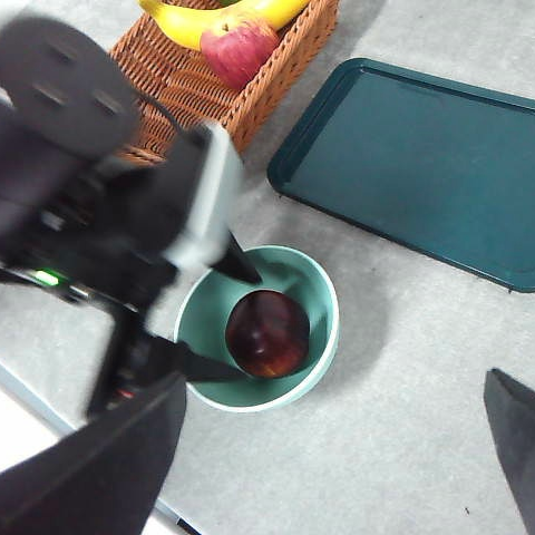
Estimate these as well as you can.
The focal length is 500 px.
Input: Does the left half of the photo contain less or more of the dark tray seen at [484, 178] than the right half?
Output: Less
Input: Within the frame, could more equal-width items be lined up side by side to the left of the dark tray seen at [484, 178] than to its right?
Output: Yes
